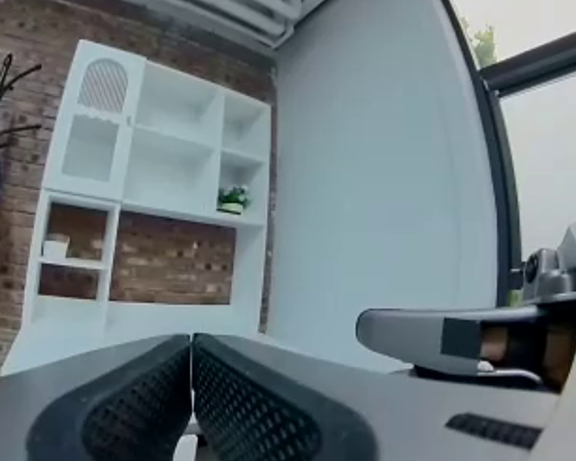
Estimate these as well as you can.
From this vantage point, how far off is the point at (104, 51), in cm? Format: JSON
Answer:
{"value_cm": 87.5}
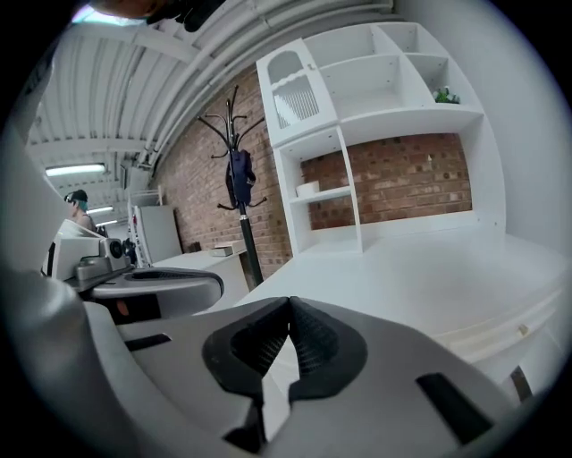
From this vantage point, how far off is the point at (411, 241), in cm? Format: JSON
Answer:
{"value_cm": 47.4}
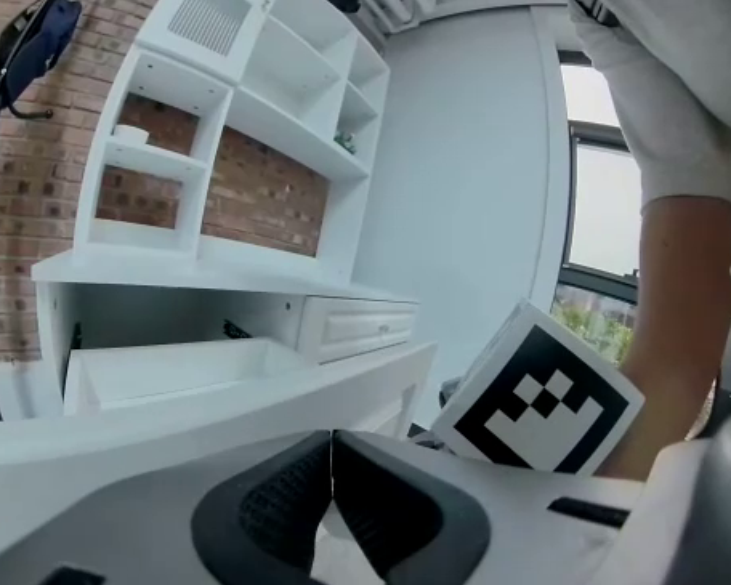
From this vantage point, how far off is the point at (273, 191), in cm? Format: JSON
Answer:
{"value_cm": 106.0}
